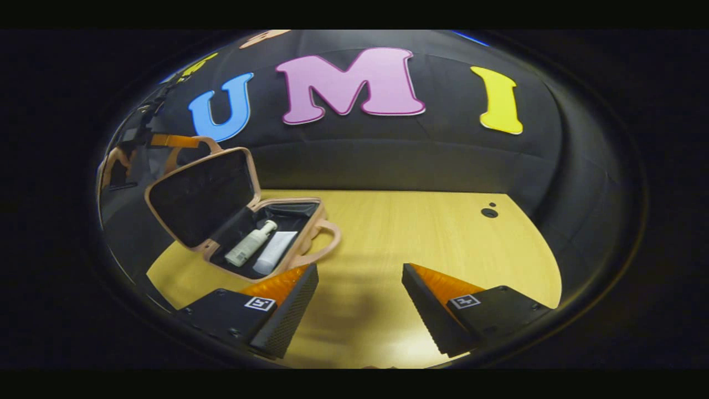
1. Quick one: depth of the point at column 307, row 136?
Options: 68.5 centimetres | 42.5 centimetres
42.5 centimetres
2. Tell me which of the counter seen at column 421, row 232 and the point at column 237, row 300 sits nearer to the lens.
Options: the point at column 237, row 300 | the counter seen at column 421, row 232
the point at column 237, row 300
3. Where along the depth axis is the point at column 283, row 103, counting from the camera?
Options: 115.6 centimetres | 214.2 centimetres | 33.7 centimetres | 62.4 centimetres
33.7 centimetres
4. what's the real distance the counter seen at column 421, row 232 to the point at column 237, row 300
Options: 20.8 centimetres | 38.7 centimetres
38.7 centimetres
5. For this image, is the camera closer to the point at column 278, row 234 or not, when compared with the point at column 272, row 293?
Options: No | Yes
No
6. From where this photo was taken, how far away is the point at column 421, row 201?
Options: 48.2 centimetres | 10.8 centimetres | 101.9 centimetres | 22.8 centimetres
48.2 centimetres
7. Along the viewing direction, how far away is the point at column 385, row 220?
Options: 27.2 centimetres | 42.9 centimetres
42.9 centimetres
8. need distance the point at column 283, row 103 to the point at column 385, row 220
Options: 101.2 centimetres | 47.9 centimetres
47.9 centimetres
